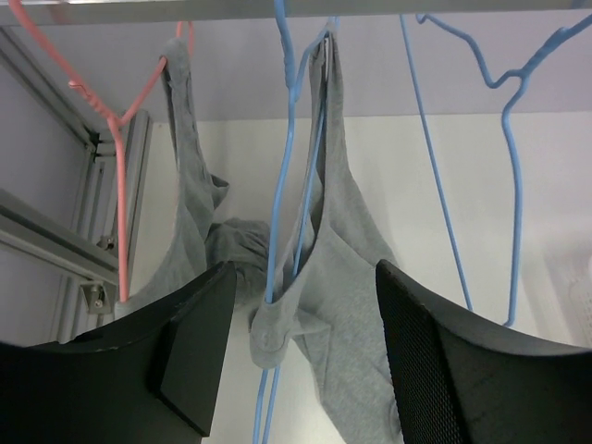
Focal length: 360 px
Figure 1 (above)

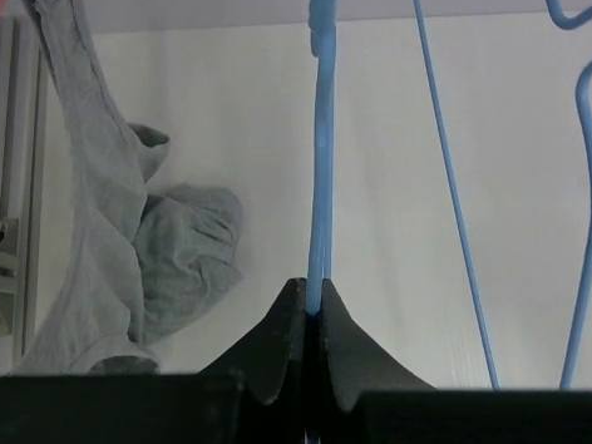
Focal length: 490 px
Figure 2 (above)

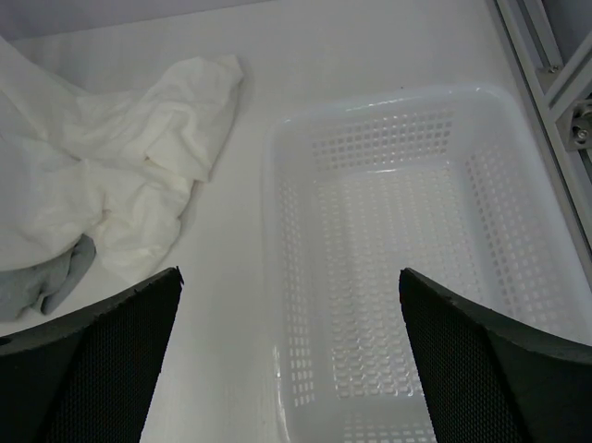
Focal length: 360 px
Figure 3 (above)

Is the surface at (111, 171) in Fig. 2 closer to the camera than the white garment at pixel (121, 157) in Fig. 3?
Yes
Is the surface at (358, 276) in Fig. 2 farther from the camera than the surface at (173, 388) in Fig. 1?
Yes
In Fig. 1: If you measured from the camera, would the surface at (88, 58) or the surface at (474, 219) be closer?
surface at (88, 58)
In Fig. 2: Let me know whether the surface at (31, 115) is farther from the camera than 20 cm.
Yes
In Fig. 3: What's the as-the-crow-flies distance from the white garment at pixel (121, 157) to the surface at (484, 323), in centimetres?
51.8
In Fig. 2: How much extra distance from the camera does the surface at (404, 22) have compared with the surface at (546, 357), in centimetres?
9.7
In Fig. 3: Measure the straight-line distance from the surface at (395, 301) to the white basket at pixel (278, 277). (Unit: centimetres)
15.2
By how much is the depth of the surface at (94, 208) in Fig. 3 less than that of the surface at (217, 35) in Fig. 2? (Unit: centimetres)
15.2
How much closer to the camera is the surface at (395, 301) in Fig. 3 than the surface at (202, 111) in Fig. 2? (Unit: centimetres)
18.2
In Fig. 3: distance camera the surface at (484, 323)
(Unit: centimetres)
8.9
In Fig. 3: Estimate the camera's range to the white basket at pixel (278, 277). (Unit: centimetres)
34.3
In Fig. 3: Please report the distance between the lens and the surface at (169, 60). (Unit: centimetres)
60.3
